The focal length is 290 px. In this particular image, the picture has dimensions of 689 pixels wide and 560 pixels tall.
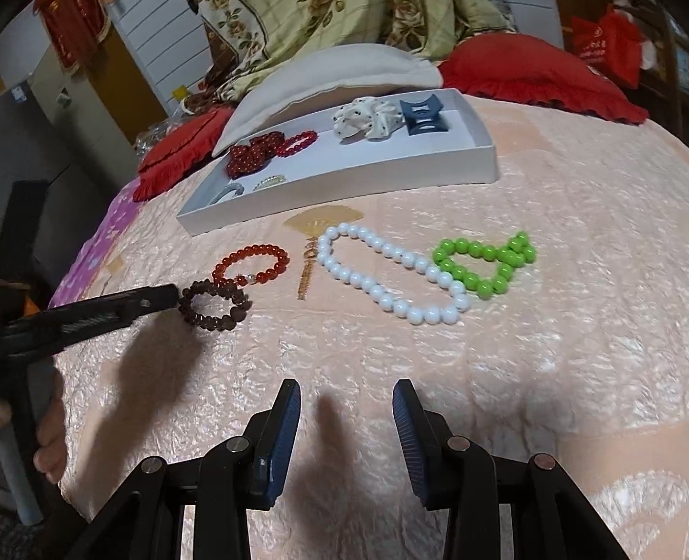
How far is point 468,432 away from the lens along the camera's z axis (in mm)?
108

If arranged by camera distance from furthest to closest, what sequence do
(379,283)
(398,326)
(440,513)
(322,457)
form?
(379,283)
(398,326)
(322,457)
(440,513)

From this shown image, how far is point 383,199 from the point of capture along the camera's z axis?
0.781ft

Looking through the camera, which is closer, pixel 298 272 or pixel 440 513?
pixel 440 513

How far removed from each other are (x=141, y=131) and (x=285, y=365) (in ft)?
5.402

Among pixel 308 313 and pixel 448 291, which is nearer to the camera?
pixel 448 291

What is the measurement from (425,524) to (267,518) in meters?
0.076

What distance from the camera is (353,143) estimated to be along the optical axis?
13.05 inches

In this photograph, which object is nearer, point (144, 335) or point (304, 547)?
point (304, 547)

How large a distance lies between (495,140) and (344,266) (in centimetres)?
22.4

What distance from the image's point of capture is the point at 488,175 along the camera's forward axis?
21.1 centimetres

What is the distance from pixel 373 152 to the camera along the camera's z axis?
0.301 m

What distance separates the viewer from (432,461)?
0.068m

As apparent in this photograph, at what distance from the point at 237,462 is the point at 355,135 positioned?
0.368 metres

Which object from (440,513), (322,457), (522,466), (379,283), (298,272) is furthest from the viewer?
(298,272)

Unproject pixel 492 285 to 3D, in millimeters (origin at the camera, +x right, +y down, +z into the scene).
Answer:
(81, 1, 147)

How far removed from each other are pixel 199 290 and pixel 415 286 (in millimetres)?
182

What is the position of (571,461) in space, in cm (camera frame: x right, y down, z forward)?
(10.0, 7.4, 8.0)

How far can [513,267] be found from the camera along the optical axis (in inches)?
6.11

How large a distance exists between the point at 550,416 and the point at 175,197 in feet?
1.912

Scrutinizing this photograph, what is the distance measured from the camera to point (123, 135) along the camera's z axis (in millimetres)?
1136

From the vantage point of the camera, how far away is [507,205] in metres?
0.191

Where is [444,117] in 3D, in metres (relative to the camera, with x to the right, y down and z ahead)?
(0.128, -0.215, 0.327)
